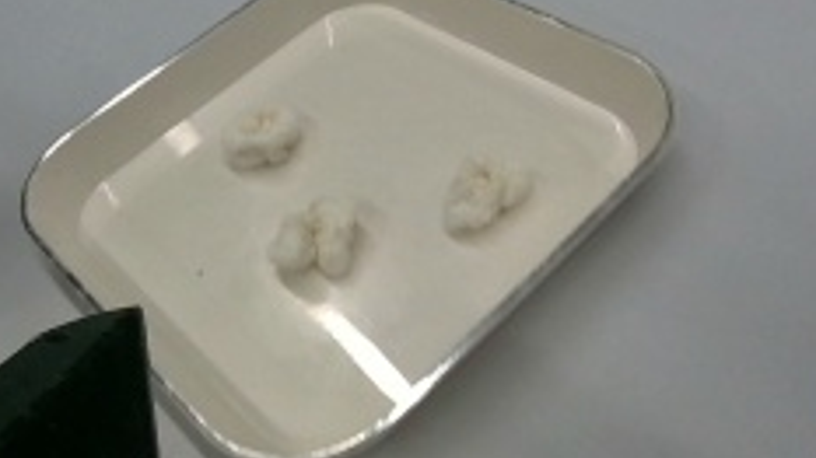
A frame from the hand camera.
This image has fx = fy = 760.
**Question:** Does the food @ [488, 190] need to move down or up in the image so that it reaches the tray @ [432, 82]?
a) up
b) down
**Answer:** a)

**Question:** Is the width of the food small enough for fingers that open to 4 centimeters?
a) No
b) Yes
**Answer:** b)

